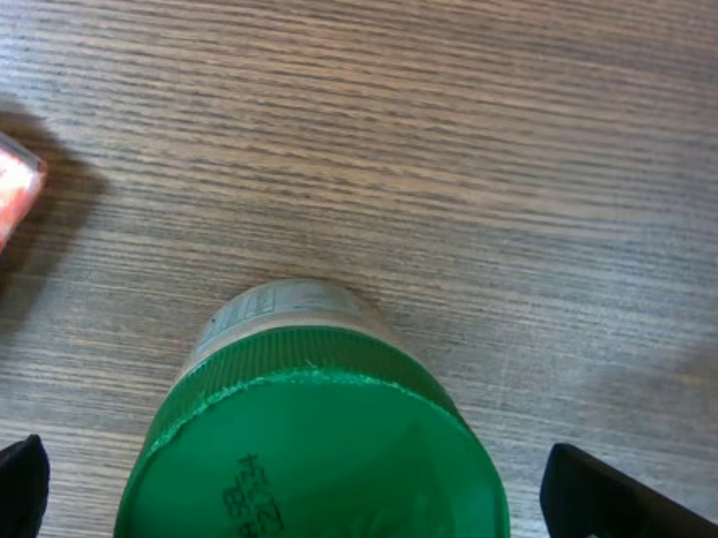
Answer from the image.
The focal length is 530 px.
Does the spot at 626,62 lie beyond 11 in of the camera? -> No
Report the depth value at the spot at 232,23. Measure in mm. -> 148 mm
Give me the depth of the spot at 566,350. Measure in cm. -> 17.8 cm
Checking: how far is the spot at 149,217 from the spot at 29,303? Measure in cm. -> 4.6 cm
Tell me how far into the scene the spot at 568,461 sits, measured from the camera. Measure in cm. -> 9.1 cm
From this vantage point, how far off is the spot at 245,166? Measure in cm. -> 15.4 cm
